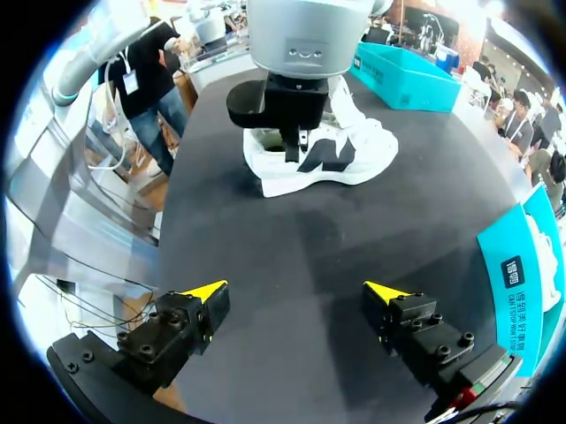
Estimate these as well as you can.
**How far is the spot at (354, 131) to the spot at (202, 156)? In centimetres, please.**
36.2 cm.

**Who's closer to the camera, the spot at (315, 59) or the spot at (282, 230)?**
The spot at (315, 59).

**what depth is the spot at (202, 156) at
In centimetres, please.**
41.1 cm.

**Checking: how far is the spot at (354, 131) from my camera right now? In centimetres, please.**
26.4 cm.

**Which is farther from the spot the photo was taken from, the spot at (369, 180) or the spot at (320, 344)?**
The spot at (369, 180).

